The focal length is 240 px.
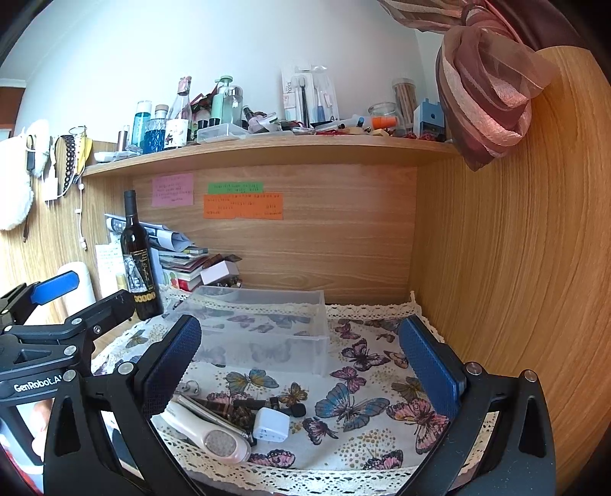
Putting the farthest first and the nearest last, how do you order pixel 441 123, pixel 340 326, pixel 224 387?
1. pixel 340 326
2. pixel 441 123
3. pixel 224 387

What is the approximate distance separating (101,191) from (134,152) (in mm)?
202

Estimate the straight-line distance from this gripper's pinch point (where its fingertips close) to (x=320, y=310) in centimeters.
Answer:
28.0

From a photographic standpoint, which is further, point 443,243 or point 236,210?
point 236,210

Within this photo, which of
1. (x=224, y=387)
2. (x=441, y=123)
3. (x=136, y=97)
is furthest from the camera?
(x=136, y=97)

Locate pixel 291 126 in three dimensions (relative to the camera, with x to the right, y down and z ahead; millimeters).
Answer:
(-12, -190, 317)

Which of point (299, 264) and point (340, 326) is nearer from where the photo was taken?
point (340, 326)

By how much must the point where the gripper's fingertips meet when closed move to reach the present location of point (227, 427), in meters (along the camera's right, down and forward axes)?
(-0.082, 0.160, 0.074)

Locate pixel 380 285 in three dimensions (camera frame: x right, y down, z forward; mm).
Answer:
(199, 81, 559)

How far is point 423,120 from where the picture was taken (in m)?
0.316

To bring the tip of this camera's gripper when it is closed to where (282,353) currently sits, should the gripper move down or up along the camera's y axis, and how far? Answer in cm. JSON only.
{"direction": "down", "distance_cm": 10.6}

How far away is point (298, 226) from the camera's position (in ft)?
1.801

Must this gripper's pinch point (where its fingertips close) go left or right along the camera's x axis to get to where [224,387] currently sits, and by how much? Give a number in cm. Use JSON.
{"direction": "left", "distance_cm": 10.8}

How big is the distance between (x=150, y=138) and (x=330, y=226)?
1.434 feet

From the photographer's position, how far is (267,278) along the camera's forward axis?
23.11 inches

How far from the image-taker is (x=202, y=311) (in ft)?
1.530

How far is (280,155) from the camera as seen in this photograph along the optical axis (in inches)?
14.90

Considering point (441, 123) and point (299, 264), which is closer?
point (441, 123)

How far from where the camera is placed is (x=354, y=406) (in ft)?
0.837

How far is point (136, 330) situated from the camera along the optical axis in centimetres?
38.5

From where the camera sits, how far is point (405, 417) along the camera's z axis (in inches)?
8.52

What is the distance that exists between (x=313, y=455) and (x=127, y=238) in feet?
1.635

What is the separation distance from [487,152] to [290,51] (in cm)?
56.6

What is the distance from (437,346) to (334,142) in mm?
286

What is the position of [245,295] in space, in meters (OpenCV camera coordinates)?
(-0.111, 0.086, 0.470)

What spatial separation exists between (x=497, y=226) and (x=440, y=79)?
180 mm

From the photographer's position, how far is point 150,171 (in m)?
0.471
